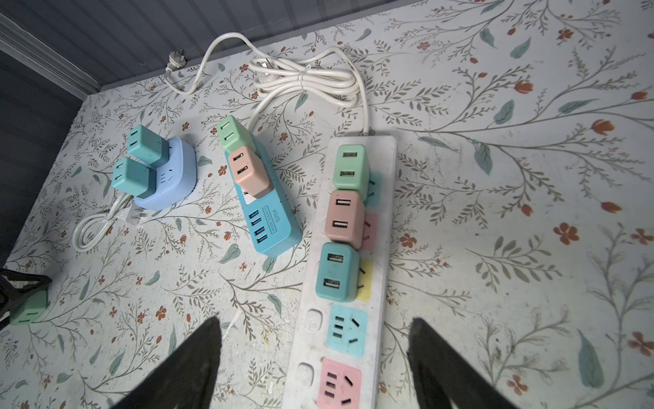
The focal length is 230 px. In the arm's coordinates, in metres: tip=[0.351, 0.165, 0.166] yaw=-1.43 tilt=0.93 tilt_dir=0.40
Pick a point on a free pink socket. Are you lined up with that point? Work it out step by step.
Free pink socket: at (338, 384)
Going straight down, the gripper lands at: (358, 317)
Gap right in the image ≈ -0.020 m
Gap up in the image ≈ -0.048 m
Image right, in the arm's axes = (cos(yaw), sin(yaw)) = (cos(-1.43), sin(-1.43)) = (0.140, -0.990)
Image up, in the arm's axes = (-sin(yaw), cos(yaw)) = (0.990, 0.140)
Move = gap right × image right + gap up × image up = -0.020 × (0.140, -0.990) + (-0.048) × (0.990, 0.140) = (-0.050, 0.013) m
Goal = tip + move = (0.351, 0.165) + (-0.050, 0.013) = (0.301, 0.178) m
Length of the move = √((-0.050)² + 0.013²) = 0.052 m
Lined up (within 0.02 m)? 0.052 ≥ 0.02, so no
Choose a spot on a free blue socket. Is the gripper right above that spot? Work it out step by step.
Free blue socket: at (346, 331)
Going straight down, the gripper lands at: (358, 317)
Gap right in the image ≈ -0.010 m
Gap up in the image ≈ -0.010 m
Image right, in the arm's axes = (cos(yaw), sin(yaw)) = (cos(-1.43), sin(-1.43)) = (0.140, -0.990)
Image up, in the arm's axes = (-sin(yaw), cos(yaw)) = (0.990, 0.140)
Move = gap right × image right + gap up × image up = -0.010 × (0.140, -0.990) + (-0.010) × (0.990, 0.140) = (-0.011, 0.009) m
Goal = tip + move = (0.351, 0.165) + (-0.011, 0.009) = (0.340, 0.174) m
Length of the move = √((-0.011)² + 0.009²) = 0.014 m
Lined up (within 0.02 m)? 0.014 < 0.02, so yes
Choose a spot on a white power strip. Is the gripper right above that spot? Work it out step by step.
White power strip: at (353, 353)
Going straight down, the gripper lands at: (358, 317)
Gap right in the image ≈ -0.006 m
Gap up in the image ≈ -0.026 m
Image right, in the arm's axes = (cos(yaw), sin(yaw)) = (cos(-1.43), sin(-1.43)) = (0.140, -0.990)
Image up, in the arm's axes = (-sin(yaw), cos(yaw)) = (0.990, 0.140)
Move = gap right × image right + gap up × image up = -0.006 × (0.140, -0.990) + (-0.026) × (0.990, 0.140) = (-0.027, 0.002) m
Goal = tip + move = (0.351, 0.165) + (-0.027, 0.002) = (0.324, 0.167) m
Length of the move = √((-0.027)² + 0.002²) = 0.027 m
Lined up (within 0.02 m)? 0.027 ≥ 0.02, so no
